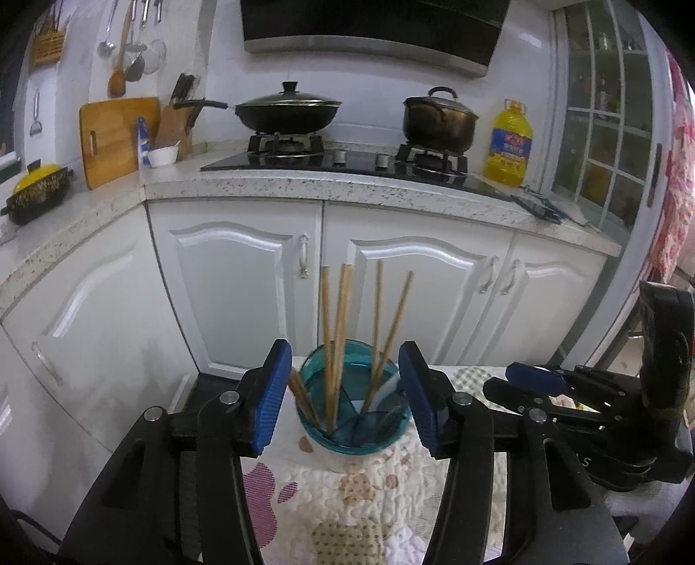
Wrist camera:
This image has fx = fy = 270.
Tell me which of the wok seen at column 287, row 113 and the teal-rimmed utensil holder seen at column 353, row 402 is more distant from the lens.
The wok.
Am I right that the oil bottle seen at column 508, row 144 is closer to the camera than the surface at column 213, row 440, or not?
No.
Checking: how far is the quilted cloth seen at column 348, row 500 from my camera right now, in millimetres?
246 mm.
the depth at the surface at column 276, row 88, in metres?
0.815 m.
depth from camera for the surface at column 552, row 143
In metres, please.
0.787 m.
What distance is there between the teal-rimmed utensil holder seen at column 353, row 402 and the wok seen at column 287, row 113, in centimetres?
67.0 cm.
